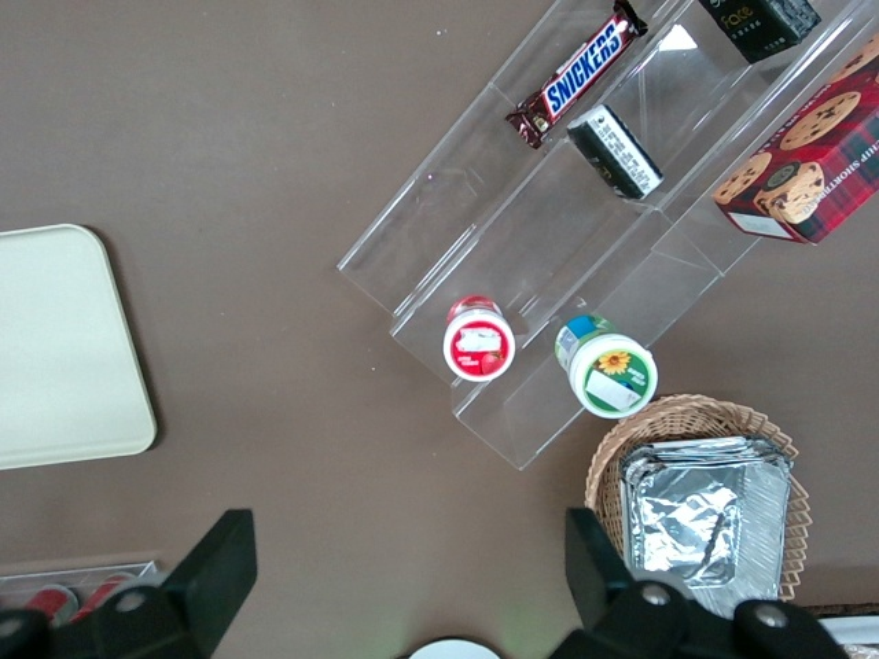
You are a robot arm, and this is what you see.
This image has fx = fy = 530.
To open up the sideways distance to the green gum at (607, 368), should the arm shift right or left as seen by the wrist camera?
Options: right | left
left
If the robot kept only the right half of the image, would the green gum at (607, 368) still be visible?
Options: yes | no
yes
